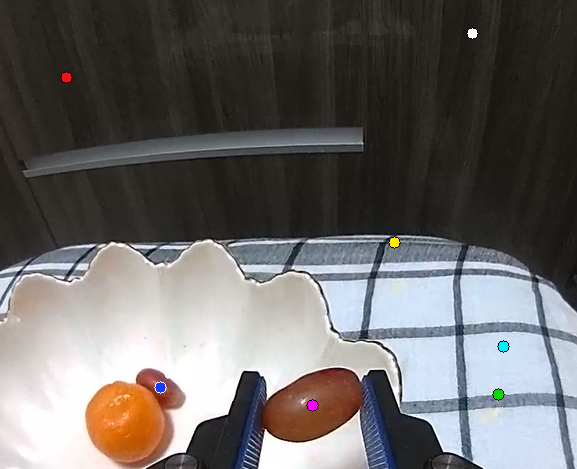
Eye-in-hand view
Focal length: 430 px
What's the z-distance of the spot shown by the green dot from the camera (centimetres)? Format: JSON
{"result_cm": 22.2}
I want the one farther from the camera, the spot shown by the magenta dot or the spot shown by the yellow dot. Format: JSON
{"result": "spot shown by the yellow dot"}
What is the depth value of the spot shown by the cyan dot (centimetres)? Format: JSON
{"result_cm": 24.6}
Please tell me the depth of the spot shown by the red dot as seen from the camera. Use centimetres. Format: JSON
{"result_cm": 55.8}
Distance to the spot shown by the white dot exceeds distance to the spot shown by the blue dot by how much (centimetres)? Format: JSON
{"result_cm": 25.3}
